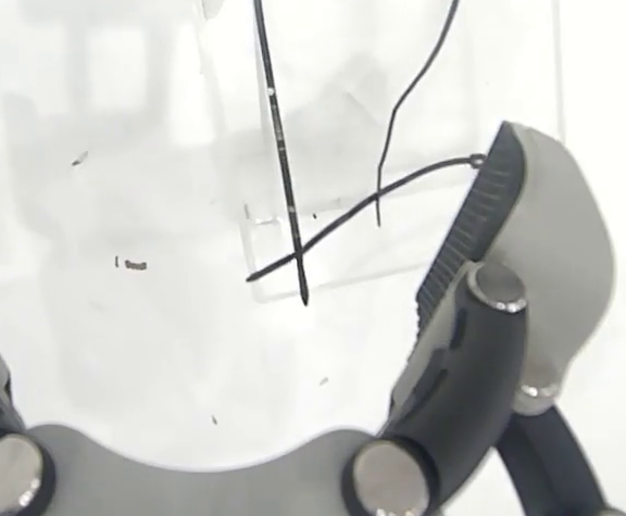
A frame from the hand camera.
Compared with the spot at <200, 112>, is the spot at <405, 285> closer to the camera?
[A] No
[B] Yes
A
What's the camera's distance to the spot at <624, 96>?
[A] 10.2 cm
[B] 19.7 cm
[C] 37.8 cm
B
the depth at the spot at <366, 177>?
[A] 5.2 cm
[B] 10.0 cm
[C] 36.8 cm
[D] 19.2 cm
D
What's the z-distance of the spot at <386, 101> from the camera?
[A] 18.1 cm
[B] 35.0 cm
[C] 67.6 cm
[D] 130.9 cm
A
Quick check: how far is the spot at <366, 177> from the spot at <17, 57>?
[A] 18.7 cm
[B] 12.8 cm
B
Now find how far the spot at <200, 112> is from the spot at <291, 293>.
[A] 7.7 cm
[B] 3.8 cm
A
What's the depth of the spot at <291, 293> in this frame?
[A] 20.8 cm
[B] 31.4 cm
[C] 13.8 cm
A
Guess how far the spot at <17, 57> is from the lens.
[A] 59.0 cm
[B] 7.3 cm
[C] 29.4 cm
[D] 14.7 cm
D
